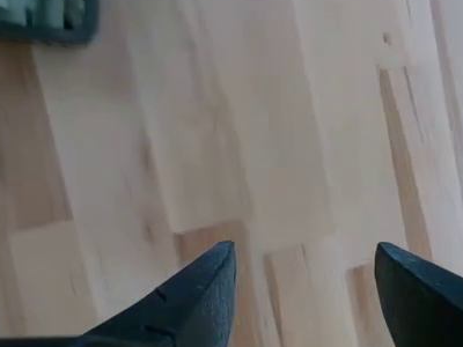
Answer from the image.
How far does the bin at <8, 8> sit from the gripper fingertips? Roughly is fine. Tell me briefly. roughly 146 mm
